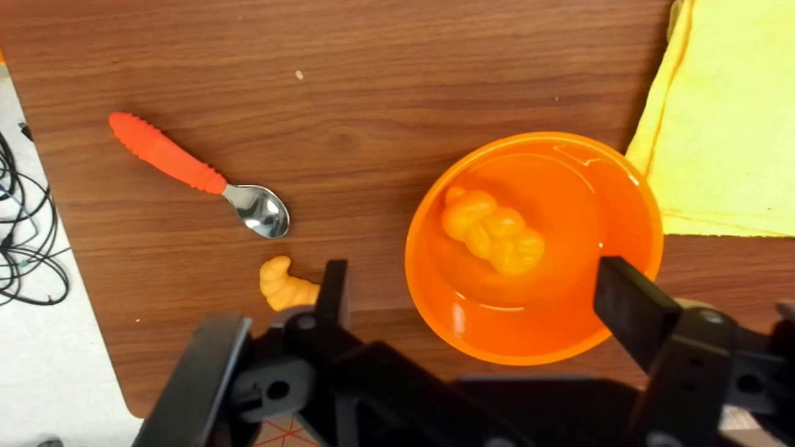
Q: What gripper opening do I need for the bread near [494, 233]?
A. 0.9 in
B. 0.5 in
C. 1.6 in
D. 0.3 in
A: C
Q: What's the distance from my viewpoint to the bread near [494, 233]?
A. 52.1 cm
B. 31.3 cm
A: B
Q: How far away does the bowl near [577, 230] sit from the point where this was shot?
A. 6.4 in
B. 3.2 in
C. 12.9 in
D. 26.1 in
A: C
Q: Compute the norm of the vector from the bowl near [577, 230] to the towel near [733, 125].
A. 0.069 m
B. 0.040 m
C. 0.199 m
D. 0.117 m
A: D
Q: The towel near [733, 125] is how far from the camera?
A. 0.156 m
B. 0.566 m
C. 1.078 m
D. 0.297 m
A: D
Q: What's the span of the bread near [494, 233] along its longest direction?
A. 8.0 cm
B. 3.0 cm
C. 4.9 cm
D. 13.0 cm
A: A
